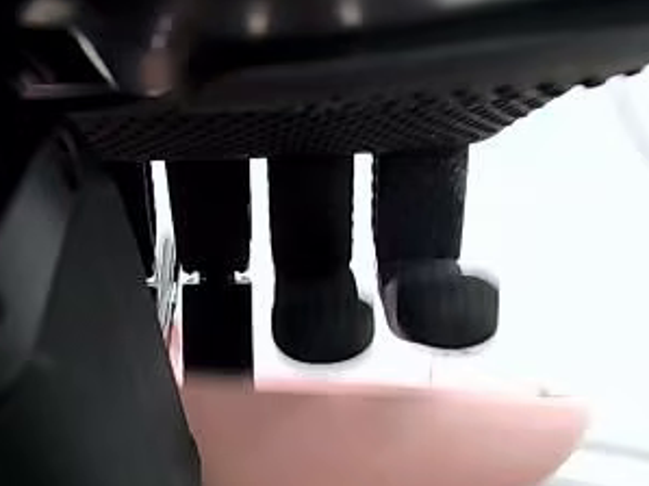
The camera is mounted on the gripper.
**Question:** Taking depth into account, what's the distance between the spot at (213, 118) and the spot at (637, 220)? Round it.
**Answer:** 0.40 meters

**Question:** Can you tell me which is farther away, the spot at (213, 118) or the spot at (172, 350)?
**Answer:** the spot at (172, 350)

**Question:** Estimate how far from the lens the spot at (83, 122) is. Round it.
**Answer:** 0.06 meters

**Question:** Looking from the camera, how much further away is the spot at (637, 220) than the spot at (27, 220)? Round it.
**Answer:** 0.36 meters

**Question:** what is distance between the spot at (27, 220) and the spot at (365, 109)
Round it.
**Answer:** 0.04 meters

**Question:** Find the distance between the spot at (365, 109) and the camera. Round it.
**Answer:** 0.08 meters

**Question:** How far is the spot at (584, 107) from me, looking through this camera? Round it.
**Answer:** 0.44 meters

